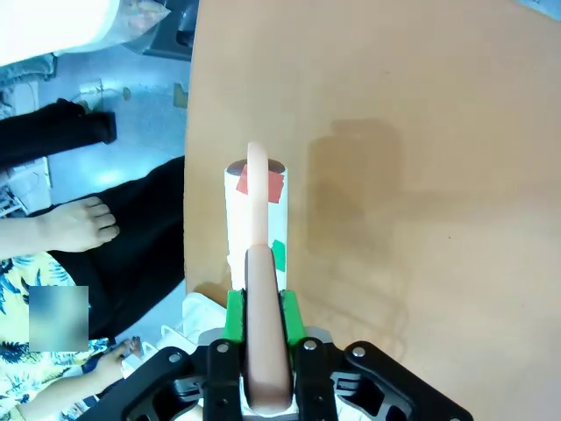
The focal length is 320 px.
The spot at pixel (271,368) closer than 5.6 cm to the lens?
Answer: no
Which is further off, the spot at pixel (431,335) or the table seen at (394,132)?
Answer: spot at pixel (431,335)
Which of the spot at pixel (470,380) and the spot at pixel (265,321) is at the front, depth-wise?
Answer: spot at pixel (265,321)
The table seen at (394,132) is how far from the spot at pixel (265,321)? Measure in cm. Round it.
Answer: 17
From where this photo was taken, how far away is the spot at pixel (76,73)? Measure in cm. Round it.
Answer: 176
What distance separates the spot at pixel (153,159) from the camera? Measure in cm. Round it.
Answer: 158
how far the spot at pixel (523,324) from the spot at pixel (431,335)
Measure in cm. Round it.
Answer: 9
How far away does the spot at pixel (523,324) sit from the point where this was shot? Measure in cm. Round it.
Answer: 22
